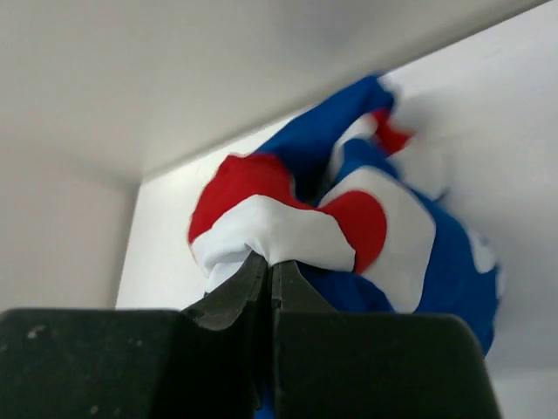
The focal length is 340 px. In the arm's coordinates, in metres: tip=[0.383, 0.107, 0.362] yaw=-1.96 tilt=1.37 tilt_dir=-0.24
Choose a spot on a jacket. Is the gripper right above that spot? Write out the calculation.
Jacket: pixel (291, 223)
Where the gripper would land: (273, 250)
Error right in the picture ≈ 0.016 m
Error up in the picture ≈ 0.006 m
Picture right, in the arm's axes = (cos(yaw), sin(yaw)) = (cos(-1.96), sin(-1.96)) = (-0.379, -0.925)
Picture up, in the arm's axes = (-sin(yaw), cos(yaw)) = (0.925, -0.379)
Move = error right * picture right + error up * picture up = 0.016 * (-0.379, -0.925) + 0.006 * (0.925, -0.379) = (-0.001, -0.017) m
New position = tip + move = (0.383, 0.107) + (-0.001, -0.017) = (0.382, 0.090) m
Length of the move = sqrt((-0.001)^2 + (-0.017)^2) = 0.017 m
Lined up (within 0.02 m)? 0.017 < 0.02, so yes
